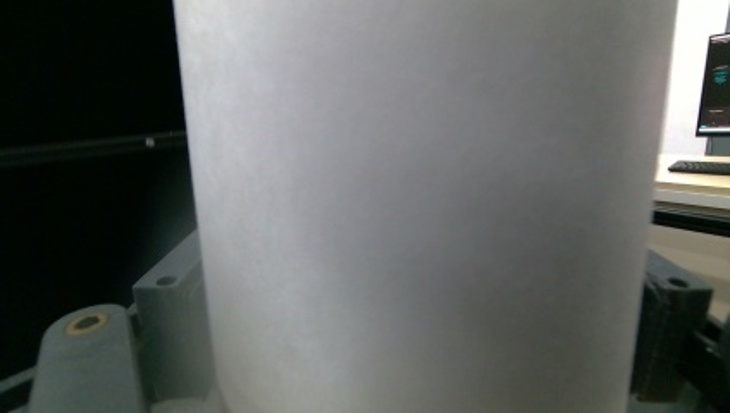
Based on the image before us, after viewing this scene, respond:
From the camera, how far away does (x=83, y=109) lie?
0.933 m

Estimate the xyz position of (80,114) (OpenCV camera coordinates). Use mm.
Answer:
(-715, -230, 933)

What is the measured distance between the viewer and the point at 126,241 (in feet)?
3.422

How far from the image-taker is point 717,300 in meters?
1.198

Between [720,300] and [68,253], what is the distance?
6.338 feet

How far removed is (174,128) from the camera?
1.065 m

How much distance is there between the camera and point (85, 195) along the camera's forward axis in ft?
3.193

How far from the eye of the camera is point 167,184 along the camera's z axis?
3.546ft

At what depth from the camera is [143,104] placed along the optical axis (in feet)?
3.305

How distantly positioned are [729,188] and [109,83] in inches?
68.69

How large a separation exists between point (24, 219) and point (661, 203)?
1.742 m

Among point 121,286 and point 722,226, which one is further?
point 121,286

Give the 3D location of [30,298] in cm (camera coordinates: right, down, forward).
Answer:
(-84.5, 23.5, 93.9)

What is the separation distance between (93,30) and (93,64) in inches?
3.14

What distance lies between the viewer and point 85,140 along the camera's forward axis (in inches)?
37.47

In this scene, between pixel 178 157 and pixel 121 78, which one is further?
pixel 178 157

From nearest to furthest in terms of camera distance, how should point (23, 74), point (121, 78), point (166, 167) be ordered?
point (23, 74) → point (121, 78) → point (166, 167)
